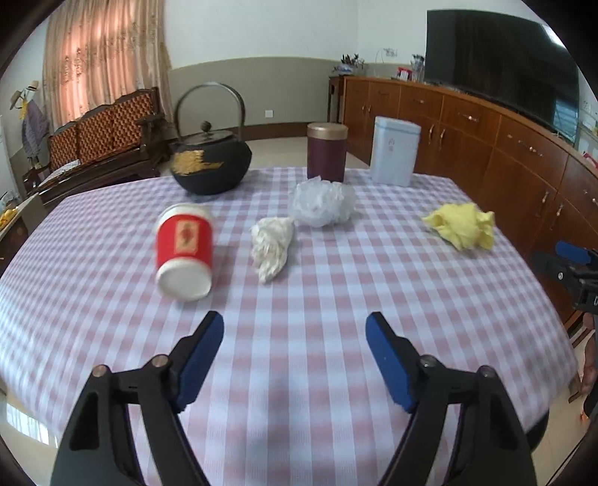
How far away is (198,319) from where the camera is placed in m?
0.188

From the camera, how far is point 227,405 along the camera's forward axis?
0.133 m

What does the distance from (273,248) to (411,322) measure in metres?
0.149

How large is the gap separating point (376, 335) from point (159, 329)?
18.2 cm

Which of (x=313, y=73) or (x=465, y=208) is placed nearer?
(x=465, y=208)

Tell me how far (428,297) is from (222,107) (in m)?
2.530

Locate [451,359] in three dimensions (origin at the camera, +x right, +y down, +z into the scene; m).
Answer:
(0.139, 0.092, 0.148)

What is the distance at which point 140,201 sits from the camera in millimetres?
364

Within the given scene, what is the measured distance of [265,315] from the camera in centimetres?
19.4

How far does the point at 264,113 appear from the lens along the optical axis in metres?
2.127

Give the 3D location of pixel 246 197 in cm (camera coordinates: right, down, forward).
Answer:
(-7.3, -9.1, 35.3)

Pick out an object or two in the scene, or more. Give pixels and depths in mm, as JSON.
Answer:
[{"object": "checked table", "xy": [299, 374], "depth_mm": 153}, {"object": "white crumpled tissue", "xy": [272, 247], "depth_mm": 218}, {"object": "red paper cup", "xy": [184, 251], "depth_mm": 181}, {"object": "pale blue tin", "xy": [394, 150], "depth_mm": 351}, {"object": "maroon canister", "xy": [327, 151], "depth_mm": 349}, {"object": "yellow crumpled cloth", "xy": [462, 224], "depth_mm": 226}]

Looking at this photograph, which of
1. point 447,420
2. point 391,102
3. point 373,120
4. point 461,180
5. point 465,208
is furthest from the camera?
point 373,120

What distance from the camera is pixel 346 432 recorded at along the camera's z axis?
0.383 feet

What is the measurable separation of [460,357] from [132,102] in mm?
2696

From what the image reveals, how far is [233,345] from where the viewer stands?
171 mm

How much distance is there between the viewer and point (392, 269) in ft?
0.763

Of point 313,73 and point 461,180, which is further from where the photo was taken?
point 313,73
